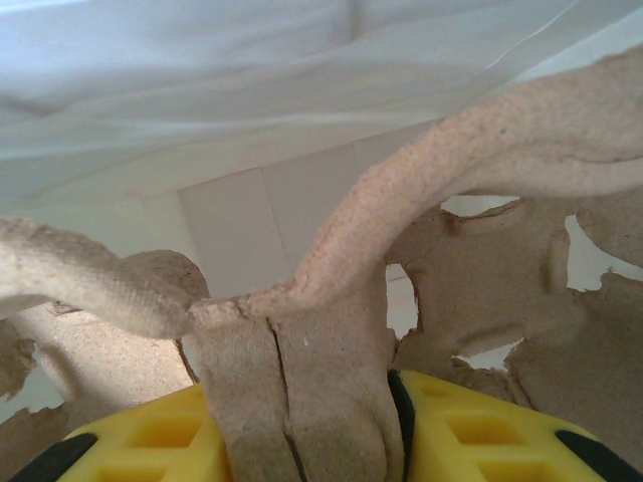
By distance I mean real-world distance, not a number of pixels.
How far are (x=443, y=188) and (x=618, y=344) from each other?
7.2 cm

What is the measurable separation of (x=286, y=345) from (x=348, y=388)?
12 millimetres

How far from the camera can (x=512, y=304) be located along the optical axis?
0.097 metres

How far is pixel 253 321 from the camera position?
0.212 ft

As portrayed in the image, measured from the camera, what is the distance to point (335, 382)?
0.065 m

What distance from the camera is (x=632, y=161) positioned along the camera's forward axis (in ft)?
0.227

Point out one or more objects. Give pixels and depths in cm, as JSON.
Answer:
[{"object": "carrier", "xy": [332, 251], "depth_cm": 6.2}]

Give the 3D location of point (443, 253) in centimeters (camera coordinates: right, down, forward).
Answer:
(3.0, 0.3, 9.2)

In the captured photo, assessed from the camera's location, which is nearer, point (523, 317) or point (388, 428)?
point (388, 428)

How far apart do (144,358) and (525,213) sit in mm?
98

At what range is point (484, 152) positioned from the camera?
0.060 meters

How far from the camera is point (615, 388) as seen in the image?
0.095 metres

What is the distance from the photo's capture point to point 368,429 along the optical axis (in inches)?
2.54

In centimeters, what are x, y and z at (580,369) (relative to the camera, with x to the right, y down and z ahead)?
(6.6, 3.2, 9.8)

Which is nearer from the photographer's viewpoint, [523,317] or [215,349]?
[215,349]

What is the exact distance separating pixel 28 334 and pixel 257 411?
0.236 feet

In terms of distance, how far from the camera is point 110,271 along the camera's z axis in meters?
0.060

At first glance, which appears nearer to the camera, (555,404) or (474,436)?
(474,436)
